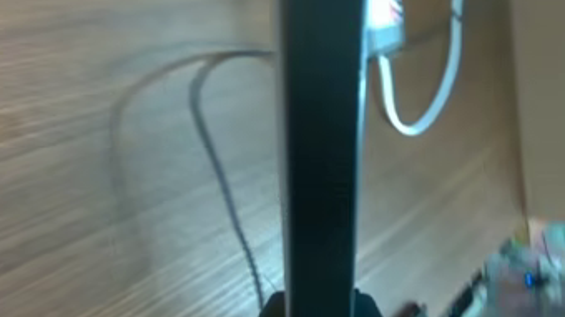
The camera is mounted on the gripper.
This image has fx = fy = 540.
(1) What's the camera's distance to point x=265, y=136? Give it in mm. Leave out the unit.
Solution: 470
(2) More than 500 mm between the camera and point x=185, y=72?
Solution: No
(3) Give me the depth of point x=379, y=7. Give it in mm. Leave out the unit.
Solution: 537
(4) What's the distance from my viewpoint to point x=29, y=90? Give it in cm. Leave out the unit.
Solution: 33.3
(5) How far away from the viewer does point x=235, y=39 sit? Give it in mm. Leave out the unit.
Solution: 440
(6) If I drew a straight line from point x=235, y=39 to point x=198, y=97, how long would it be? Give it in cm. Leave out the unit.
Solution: 6.0
